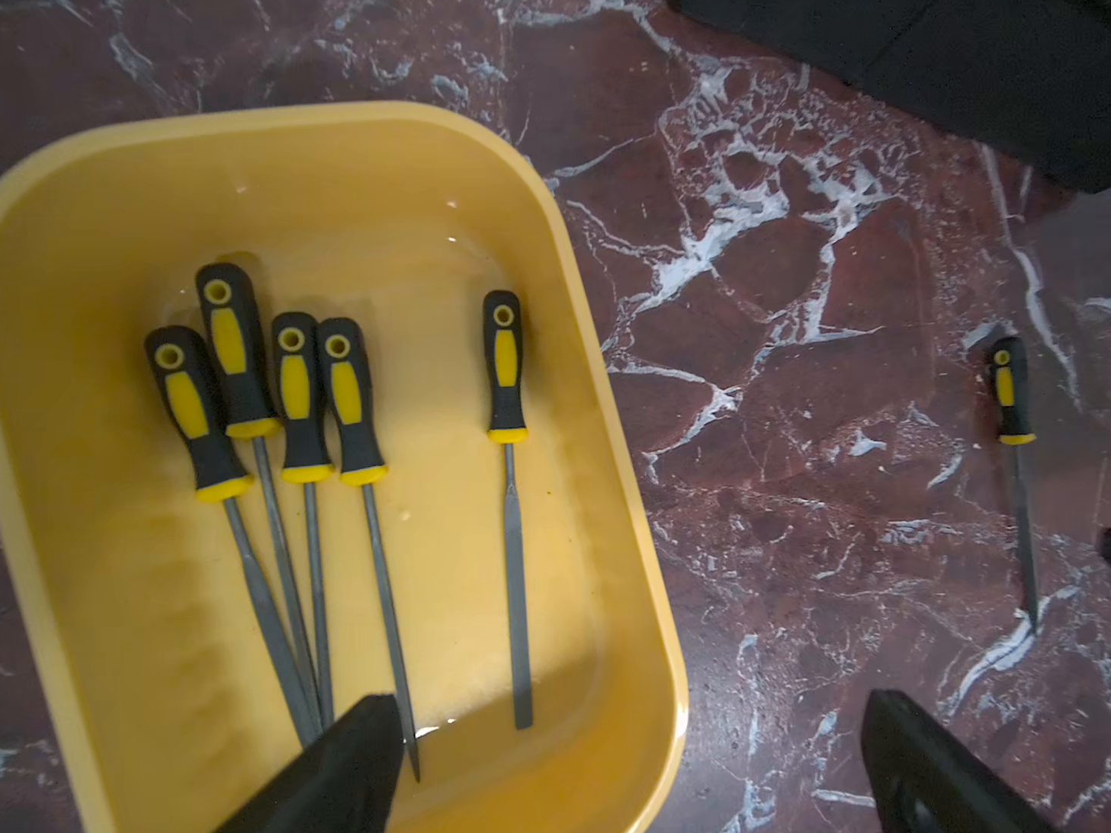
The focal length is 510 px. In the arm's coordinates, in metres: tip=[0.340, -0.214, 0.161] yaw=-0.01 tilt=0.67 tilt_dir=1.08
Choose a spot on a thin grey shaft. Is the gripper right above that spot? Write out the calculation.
Thin grey shaft: at (370, 500)
Where the gripper would land: (524, 583)
Offset right in the image ≈ -0.062 m
Offset up in the image ≈ 0.034 m
Image right, in the arm's axes = (cos(yaw), sin(yaw)) = (cos(-0.01), sin(-0.01)) = (1.000, -0.010)
Image up, in the arm's axes = (-sin(yaw), cos(yaw)) = (0.010, 1.000)
Move = offset right × image right + offset up × image up = -0.062 × (1.000, -0.010) + 0.034 × (0.010, 1.000) = (-0.062, 0.035) m
New position = tip + move = (0.340, -0.214) + (-0.062, 0.035) = (0.278, -0.179) m
Length of the move = √((-0.062)² + 0.035²) = 0.071 m
Lined up (within 0.02 m)? 0.071 ≥ 0.02, so no
